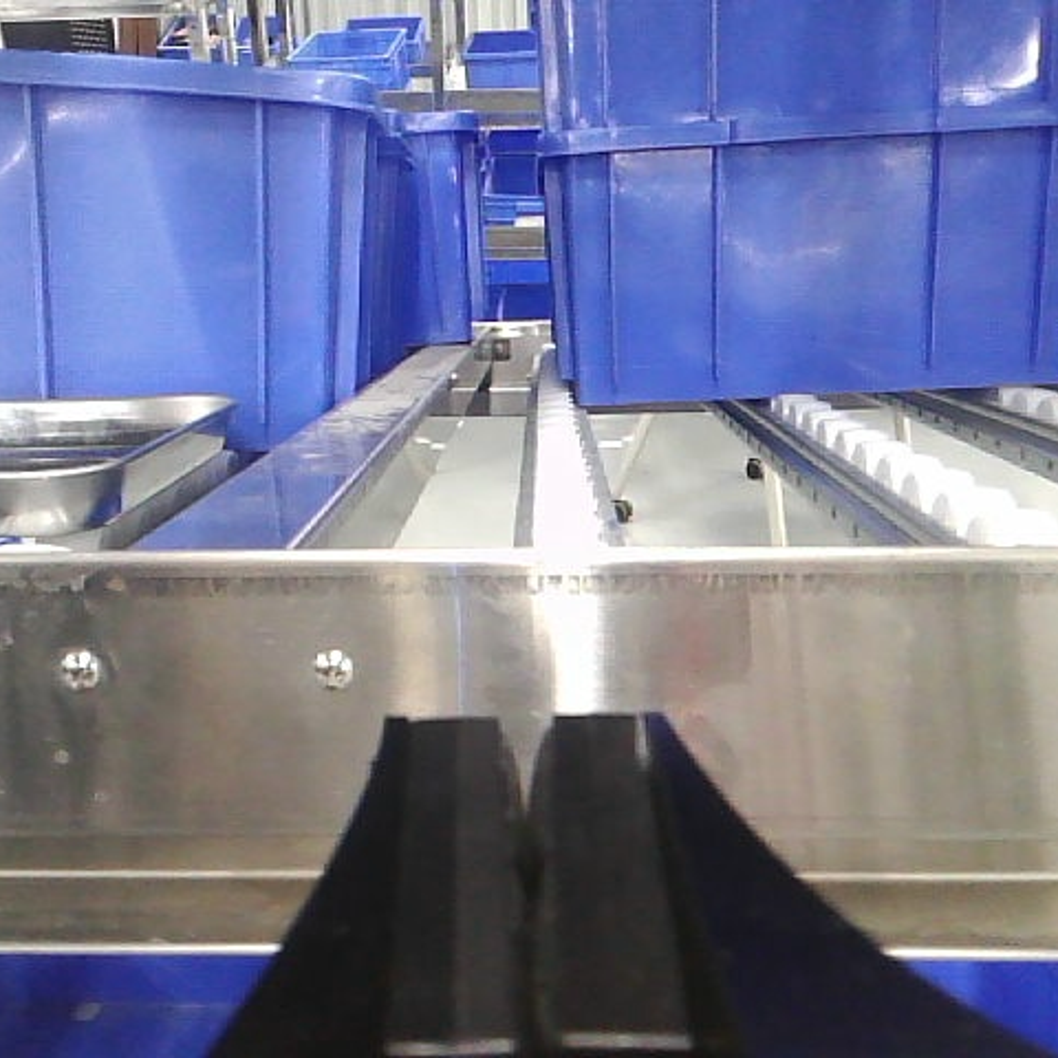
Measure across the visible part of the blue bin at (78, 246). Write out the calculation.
Actual span ~ 15.0 cm
Opposite edges: (68, 397), (91, 56)
Span in the image = sqrt((91 - 68)**2 + (397 - 56)**2) = 342 px
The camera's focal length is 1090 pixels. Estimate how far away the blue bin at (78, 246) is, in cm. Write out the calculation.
Distance from the camera = focal length * actual span / span in the image = 1090 * 15.0 / 342 = 47.8 cm
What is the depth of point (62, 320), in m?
0.507
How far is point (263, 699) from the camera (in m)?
0.246
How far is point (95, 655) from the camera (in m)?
0.243
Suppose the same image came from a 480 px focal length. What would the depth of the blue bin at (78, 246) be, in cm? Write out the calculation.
Distance from the camera = focal length * actual span / span in the image = 480 * 15.0 / 342 = 21.1 cm
